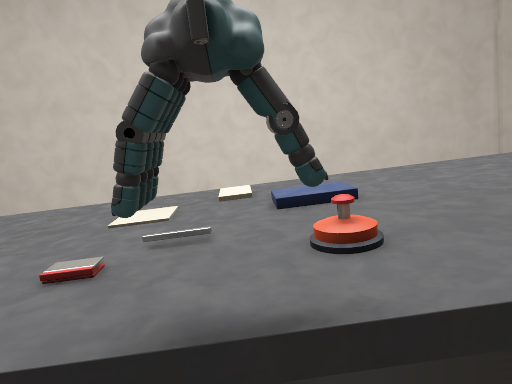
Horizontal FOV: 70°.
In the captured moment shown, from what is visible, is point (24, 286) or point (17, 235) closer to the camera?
point (24, 286)

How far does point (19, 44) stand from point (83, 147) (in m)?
1.790

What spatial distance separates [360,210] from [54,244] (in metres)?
0.669

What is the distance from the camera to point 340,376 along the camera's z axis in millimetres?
363

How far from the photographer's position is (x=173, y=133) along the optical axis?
235.60 inches

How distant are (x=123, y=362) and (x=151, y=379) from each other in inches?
1.25

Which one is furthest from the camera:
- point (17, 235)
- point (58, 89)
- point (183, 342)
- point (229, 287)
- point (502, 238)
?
point (58, 89)

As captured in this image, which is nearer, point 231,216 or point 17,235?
point 231,216

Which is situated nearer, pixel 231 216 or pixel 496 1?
pixel 231 216

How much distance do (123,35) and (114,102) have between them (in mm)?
1036

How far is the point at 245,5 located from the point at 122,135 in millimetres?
6114

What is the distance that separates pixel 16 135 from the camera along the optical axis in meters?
5.857

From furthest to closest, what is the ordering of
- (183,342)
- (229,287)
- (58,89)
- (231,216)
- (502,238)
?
(58,89) → (231,216) → (502,238) → (229,287) → (183,342)

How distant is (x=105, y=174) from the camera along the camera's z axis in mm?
6031

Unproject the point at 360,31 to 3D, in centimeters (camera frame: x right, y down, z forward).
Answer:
(167.8, -257.7, 588.5)

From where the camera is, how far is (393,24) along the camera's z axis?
5.895m

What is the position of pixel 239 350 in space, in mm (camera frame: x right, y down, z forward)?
(-16, 153, 353)

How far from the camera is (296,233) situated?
671 mm

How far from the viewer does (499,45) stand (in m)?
5.999

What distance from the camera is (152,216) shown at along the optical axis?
0.939 metres

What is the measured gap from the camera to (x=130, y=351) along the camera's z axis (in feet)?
1.156

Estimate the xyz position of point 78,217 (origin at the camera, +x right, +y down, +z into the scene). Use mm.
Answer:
(-531, 76, 1096)

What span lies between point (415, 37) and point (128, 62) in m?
4.622
